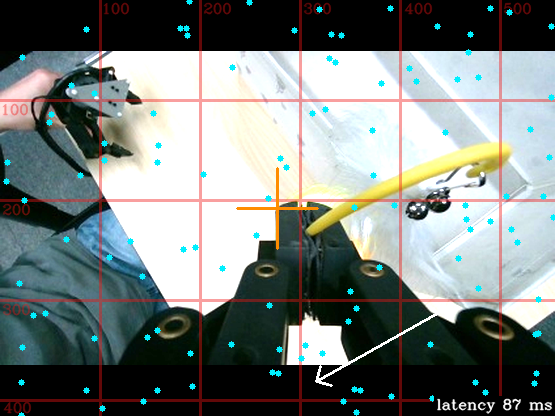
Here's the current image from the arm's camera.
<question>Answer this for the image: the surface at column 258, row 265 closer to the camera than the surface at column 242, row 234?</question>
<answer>Yep.</answer>
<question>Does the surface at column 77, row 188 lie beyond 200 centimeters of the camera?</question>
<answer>Nope.</answer>
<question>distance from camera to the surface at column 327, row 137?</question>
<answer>29.4 centimeters.</answer>
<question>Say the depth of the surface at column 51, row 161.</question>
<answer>121.2 centimeters.</answer>
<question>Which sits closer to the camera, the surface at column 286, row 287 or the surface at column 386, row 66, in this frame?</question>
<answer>The surface at column 286, row 287.</answer>
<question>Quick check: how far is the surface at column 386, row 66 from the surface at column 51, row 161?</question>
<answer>136.5 centimeters.</answer>
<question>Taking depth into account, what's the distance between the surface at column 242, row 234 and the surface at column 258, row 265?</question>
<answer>40.2 centimeters.</answer>
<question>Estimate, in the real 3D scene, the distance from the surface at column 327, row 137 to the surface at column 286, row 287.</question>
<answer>25.0 centimeters.</answer>
